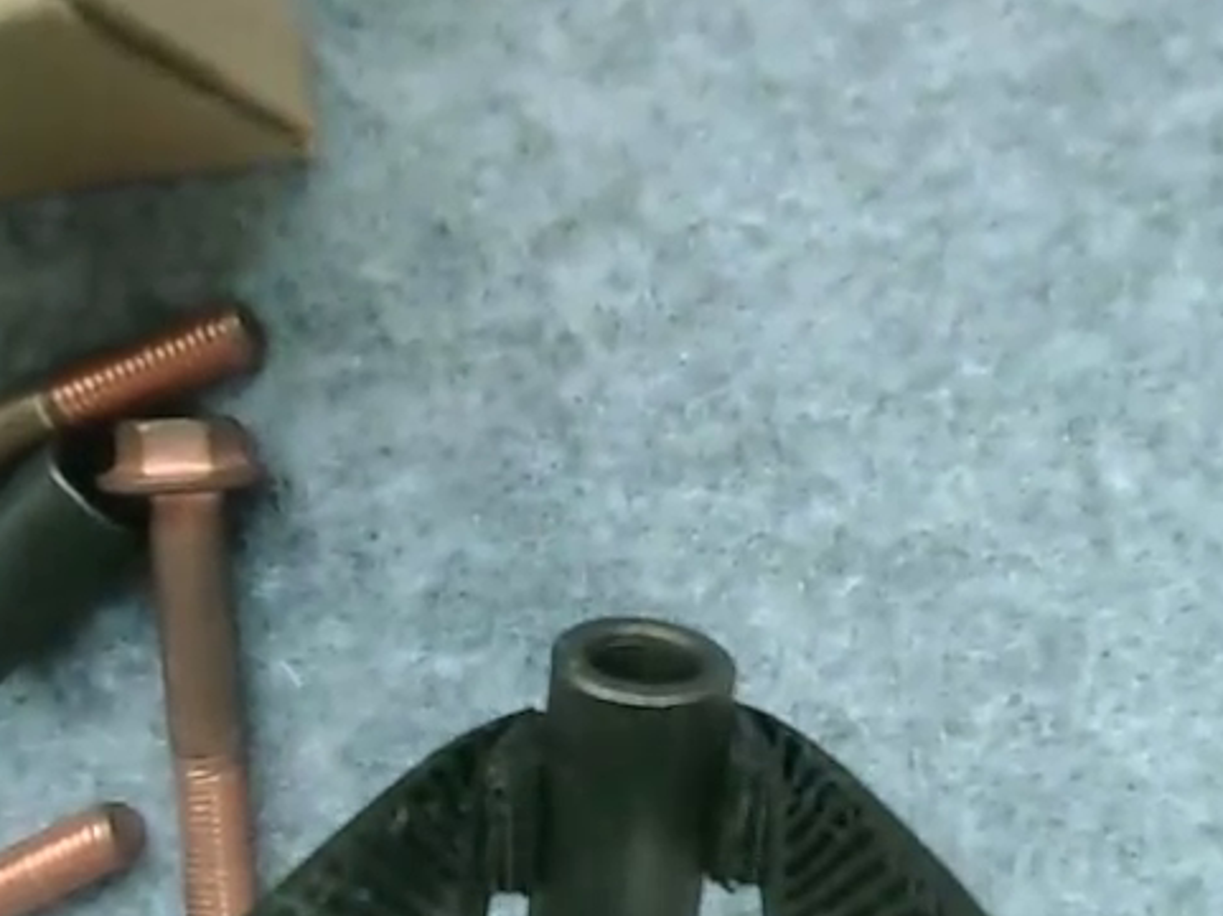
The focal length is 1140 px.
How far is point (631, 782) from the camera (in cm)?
10.5
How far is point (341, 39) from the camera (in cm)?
15.5
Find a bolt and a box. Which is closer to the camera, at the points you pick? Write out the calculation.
Bolt: at (179, 464), depth ≈ 14.7 cm
Box: at (44, 49), depth ≈ 11.1 cm
Depths: 11.1 < 14.7
Closer: box
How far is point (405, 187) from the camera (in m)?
0.155
